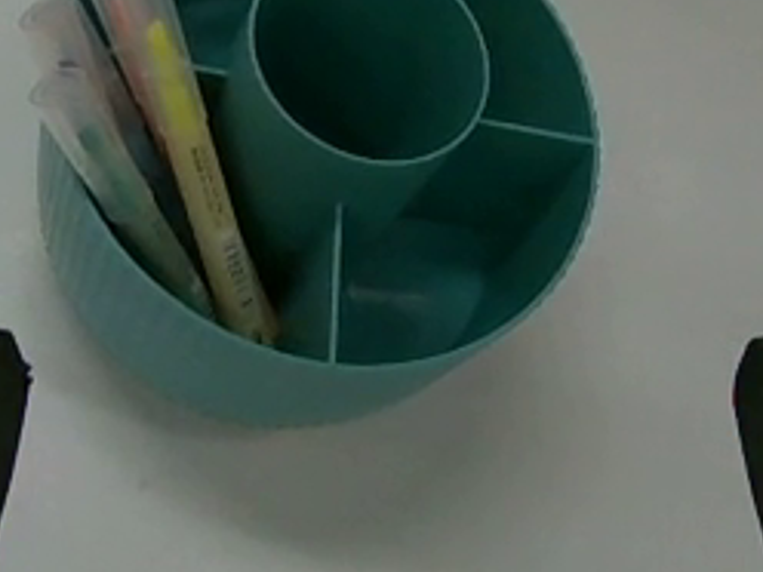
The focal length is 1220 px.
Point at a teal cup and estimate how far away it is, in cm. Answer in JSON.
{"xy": [358, 87], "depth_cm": 34.7}
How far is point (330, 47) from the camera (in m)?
0.33
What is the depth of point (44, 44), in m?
0.28
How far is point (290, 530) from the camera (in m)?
0.36
